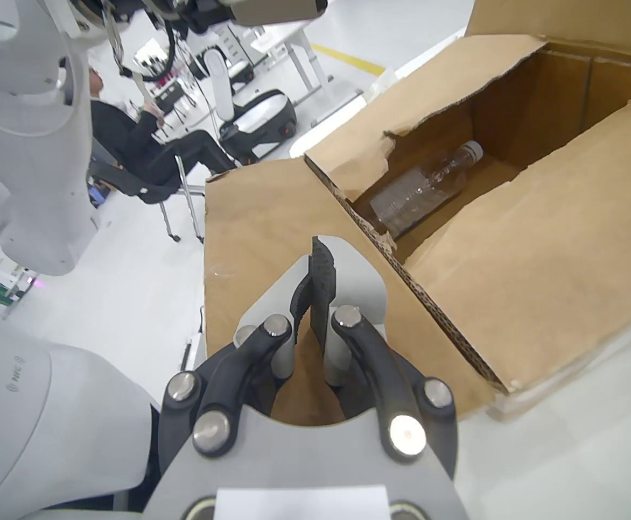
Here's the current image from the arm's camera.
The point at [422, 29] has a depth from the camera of 208.8cm.
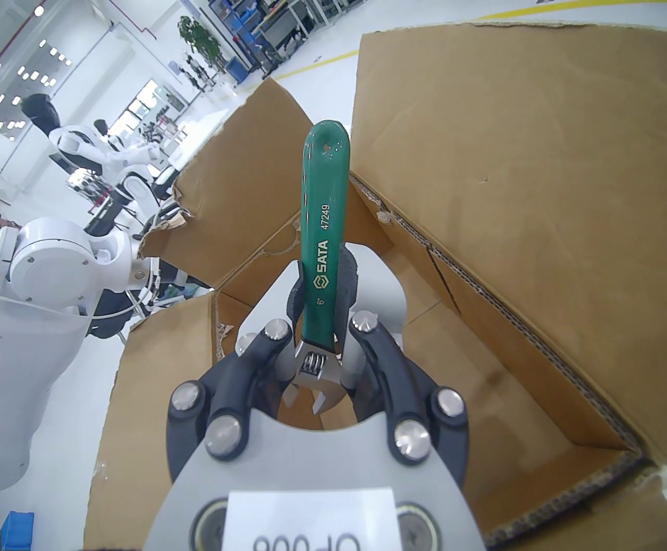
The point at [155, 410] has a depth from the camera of 23.0cm.
